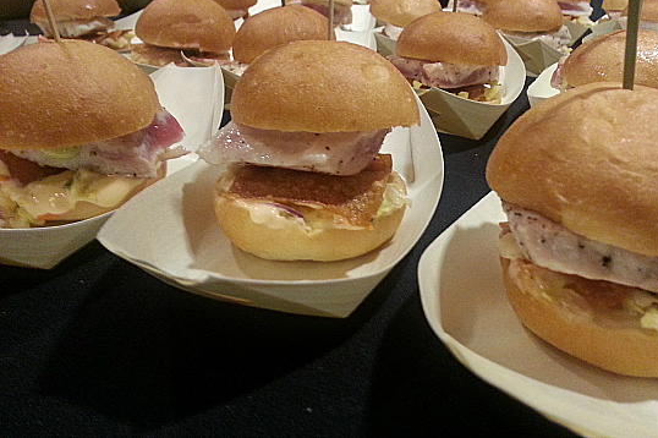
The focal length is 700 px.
<question>How far is the slider sandwich at (311,153) from me, looking through this camera?
A. 230mm
B. 130mm
C. 407mm</question>
<answer>A.</answer>
<question>Work out how far the surface at (350,357) is from the camera's viewpoint.
A. 207mm
B. 298mm</question>
<answer>A.</answer>
<question>Is the mini burger bun at (300,236) less than 400mm away from where the picture was taken?
A. Yes
B. No</question>
<answer>A.</answer>
<question>Estimate the true distance between the mini burger bun at (300,236) and the surface at (350,357).
A. 40mm
B. 101mm
C. 160mm
D. 64mm</question>
<answer>A.</answer>
<question>How much distance separates the camera from the toasted bun top at (323,89)?
A. 1412mm
B. 415mm
C. 225mm
D. 766mm</question>
<answer>C.</answer>
<question>Depth estimate for the paper food tray at (255,279), please.
A. 24mm
B. 106mm
C. 50mm
D. 226mm</question>
<answer>D.</answer>
<question>How far is the surface at (623,296) from me, looking through this camera?
A. 389mm
B. 190mm
C. 93mm</question>
<answer>B.</answer>
